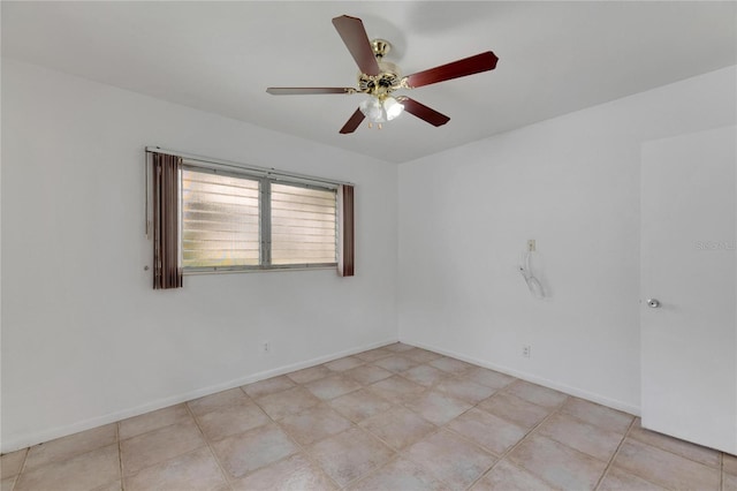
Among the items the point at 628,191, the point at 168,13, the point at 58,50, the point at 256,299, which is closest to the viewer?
the point at 168,13

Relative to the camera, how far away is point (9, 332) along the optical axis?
84.0 inches

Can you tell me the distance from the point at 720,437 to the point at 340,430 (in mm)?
2539

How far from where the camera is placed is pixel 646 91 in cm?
253

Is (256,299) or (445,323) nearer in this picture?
(256,299)

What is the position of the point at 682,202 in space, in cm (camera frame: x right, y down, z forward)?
(225, -31, 229)

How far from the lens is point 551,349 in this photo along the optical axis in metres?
3.08

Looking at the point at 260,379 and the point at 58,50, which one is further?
the point at 260,379

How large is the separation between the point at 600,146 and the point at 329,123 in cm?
245

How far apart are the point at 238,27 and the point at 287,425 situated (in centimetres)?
267

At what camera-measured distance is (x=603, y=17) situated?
5.67 feet

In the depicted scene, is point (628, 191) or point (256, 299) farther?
point (256, 299)

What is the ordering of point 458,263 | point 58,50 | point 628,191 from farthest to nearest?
point 458,263 → point 628,191 → point 58,50

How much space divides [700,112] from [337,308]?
366 cm

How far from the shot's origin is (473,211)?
3727 mm

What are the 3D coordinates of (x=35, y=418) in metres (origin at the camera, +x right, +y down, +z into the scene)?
(-2.28, 1.19, 2.19)

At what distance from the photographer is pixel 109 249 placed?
2.49 m

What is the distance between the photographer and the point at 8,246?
2.13 metres

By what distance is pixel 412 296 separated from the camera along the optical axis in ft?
14.6

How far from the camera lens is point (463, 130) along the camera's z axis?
11.0ft

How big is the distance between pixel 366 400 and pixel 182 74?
2.97m

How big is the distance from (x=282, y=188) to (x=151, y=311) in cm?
167

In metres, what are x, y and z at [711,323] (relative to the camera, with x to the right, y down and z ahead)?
(2.33, 0.53, 2.18)
